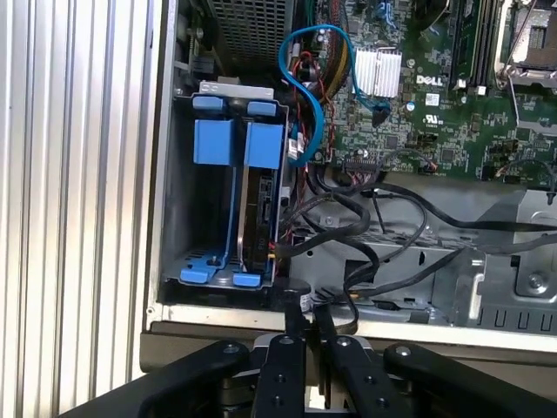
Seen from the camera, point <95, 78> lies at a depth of 0.347 m.
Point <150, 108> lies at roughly 0.352 m from the camera.
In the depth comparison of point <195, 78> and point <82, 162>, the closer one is point <195, 78>.
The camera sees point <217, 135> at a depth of 0.206 m.
